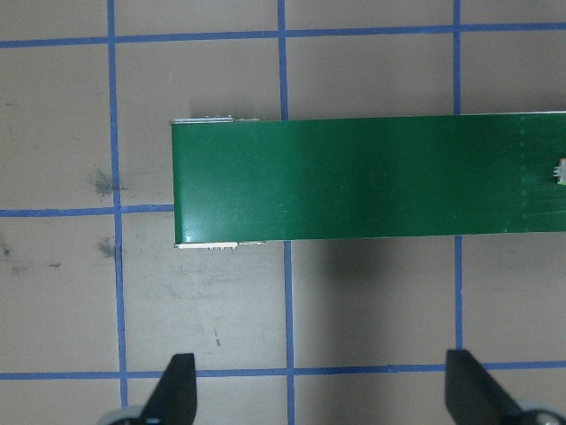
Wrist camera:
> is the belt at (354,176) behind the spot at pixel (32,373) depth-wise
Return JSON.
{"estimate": false}
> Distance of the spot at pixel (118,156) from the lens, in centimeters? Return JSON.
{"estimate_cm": 58.7}
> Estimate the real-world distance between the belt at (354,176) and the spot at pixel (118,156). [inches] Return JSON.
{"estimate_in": 13.3}
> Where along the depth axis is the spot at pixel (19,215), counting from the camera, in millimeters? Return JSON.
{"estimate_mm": 590}
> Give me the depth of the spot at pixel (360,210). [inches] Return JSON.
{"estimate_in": 20.2}
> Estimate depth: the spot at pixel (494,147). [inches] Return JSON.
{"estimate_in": 20.1}
